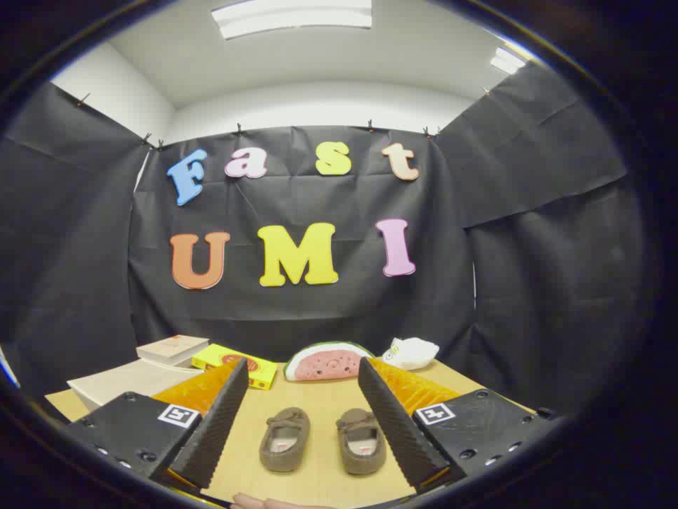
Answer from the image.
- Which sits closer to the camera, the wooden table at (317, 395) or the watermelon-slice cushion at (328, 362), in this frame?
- The wooden table
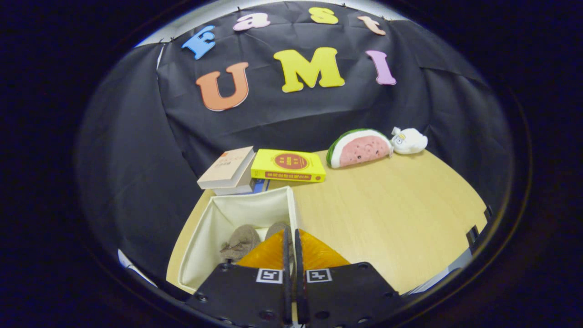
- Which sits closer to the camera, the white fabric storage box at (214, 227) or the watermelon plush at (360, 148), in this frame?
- The white fabric storage box
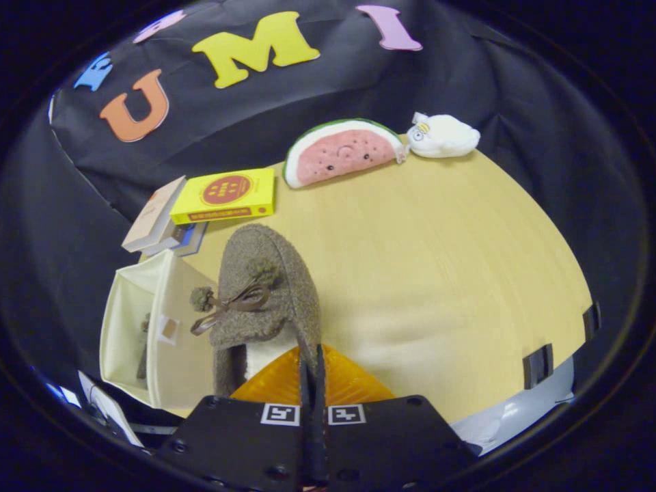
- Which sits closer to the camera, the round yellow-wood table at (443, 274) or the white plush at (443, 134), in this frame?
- The round yellow-wood table
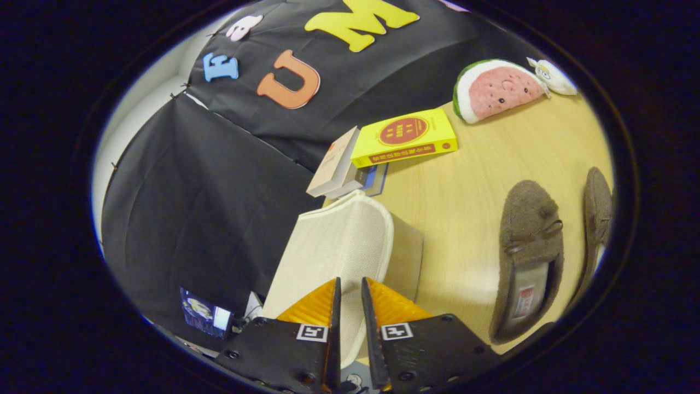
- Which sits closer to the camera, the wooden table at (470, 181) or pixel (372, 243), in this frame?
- Pixel (372, 243)
